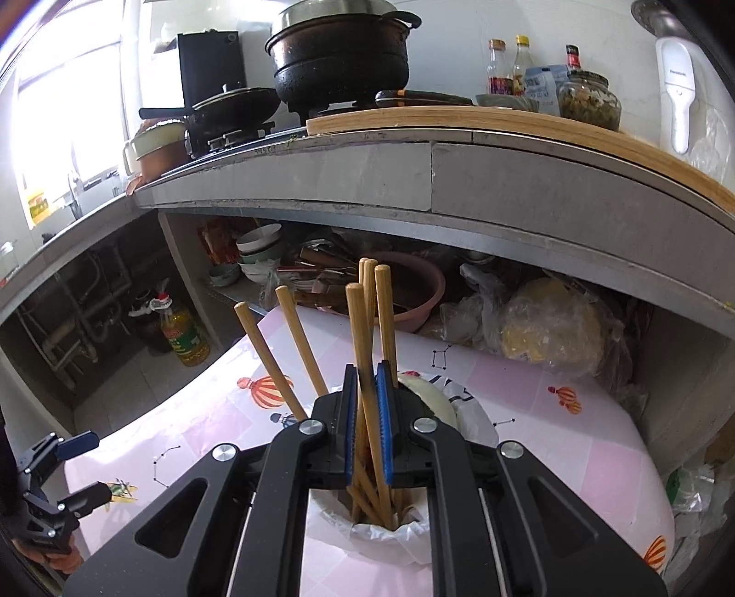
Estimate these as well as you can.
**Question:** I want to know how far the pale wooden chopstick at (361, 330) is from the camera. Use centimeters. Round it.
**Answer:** 11 centimeters.

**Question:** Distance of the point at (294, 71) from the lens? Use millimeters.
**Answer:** 358 millimeters.

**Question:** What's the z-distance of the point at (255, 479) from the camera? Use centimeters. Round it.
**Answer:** 7 centimeters.

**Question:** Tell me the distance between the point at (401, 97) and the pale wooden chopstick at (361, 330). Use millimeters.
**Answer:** 250 millimeters.

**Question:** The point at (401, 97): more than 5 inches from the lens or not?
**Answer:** Yes.

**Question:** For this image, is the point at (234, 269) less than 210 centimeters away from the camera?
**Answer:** Yes.

